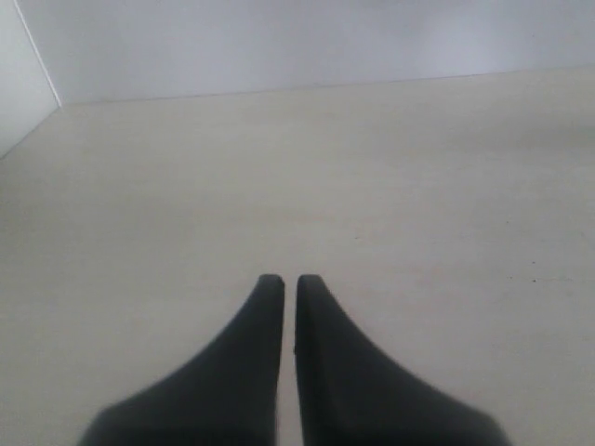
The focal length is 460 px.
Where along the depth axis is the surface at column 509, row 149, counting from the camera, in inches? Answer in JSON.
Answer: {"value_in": 18.9}
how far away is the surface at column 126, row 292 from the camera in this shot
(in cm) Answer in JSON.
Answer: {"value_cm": 37.2}
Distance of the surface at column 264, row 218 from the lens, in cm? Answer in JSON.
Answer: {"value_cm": 43.1}
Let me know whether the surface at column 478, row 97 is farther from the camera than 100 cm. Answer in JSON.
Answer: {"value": false}
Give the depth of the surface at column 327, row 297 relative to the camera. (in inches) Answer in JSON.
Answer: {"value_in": 4.1}
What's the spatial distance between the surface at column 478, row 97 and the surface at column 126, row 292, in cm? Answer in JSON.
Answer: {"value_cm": 47.4}
